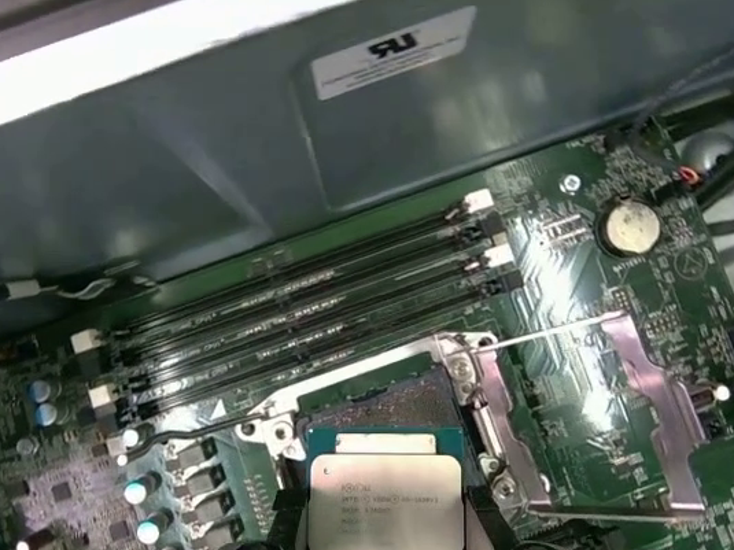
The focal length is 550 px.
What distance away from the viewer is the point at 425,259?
0.670ft

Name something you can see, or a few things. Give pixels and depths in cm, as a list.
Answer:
- cpu [384, 530]: 14.8 cm

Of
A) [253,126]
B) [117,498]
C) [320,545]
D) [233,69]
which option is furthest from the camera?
[117,498]

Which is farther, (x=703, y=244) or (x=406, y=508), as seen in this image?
(x=703, y=244)

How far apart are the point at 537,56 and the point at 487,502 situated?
0.111m

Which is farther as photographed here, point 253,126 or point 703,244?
point 703,244

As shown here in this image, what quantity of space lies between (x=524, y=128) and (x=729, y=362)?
11.9 cm

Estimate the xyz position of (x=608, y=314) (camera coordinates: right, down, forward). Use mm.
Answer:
(91, 15, 206)

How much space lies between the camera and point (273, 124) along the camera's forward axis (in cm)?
11.1

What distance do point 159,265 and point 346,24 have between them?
0.141 metres

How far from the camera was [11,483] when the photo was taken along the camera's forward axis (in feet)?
0.646

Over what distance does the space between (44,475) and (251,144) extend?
0.534 ft

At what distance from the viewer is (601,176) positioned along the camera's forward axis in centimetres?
21.2

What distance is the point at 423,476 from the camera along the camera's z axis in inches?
5.92

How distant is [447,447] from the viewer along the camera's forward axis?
0.155 metres

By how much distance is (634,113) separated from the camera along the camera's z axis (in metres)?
0.209

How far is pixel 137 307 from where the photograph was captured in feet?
0.668

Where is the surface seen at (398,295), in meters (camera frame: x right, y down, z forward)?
(0.012, 0.008, 0.204)
